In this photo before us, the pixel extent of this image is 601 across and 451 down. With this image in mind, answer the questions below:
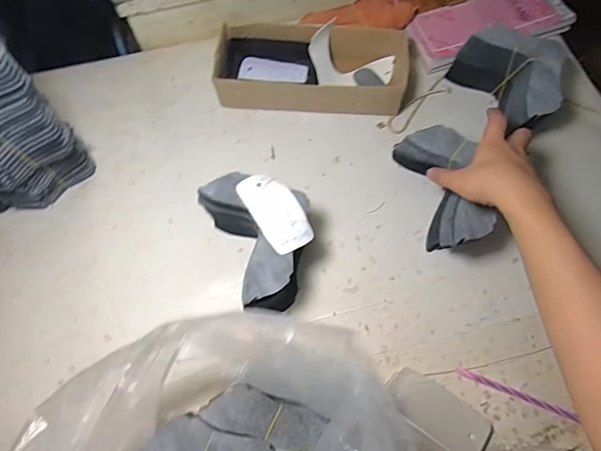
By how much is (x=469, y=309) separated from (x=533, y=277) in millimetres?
159

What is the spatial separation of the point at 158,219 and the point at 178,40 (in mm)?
310

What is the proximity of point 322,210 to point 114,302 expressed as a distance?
30.5 centimetres

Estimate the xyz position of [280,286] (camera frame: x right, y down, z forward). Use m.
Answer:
(-0.022, 0.066, 0.473)

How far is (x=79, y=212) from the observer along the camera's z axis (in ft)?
2.017

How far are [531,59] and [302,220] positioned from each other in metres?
0.399

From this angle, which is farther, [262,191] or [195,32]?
[195,32]

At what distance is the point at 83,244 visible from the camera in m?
0.594

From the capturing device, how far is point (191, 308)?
570mm

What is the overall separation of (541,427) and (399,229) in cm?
28.4

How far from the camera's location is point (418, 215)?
61.1 cm

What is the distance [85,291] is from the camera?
57.6 centimetres

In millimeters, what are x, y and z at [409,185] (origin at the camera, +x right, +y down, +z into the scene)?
(156, -57, 630)

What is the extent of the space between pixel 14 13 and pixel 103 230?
0.811 meters

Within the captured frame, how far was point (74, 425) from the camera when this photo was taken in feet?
1.084

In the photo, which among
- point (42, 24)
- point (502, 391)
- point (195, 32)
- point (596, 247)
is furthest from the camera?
point (42, 24)

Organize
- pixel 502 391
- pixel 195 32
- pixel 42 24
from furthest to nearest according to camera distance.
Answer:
pixel 42 24
pixel 195 32
pixel 502 391

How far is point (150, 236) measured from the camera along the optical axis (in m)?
0.603

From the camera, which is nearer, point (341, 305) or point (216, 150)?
point (341, 305)

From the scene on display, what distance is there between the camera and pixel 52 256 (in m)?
0.588

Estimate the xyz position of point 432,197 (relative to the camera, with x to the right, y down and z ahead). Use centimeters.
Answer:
(18.5, -3.9, 61.8)

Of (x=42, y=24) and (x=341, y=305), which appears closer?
(x=341, y=305)

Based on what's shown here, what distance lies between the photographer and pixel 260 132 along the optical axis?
0.660 m
